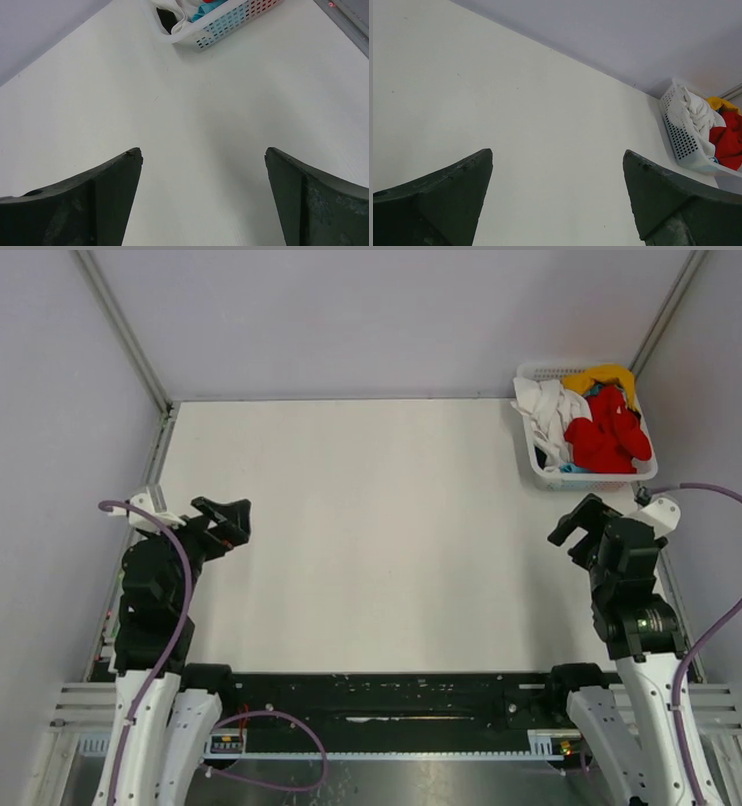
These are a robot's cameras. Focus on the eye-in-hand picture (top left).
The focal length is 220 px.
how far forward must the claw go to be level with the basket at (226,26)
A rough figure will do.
0.28 m
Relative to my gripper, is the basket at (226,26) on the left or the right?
right
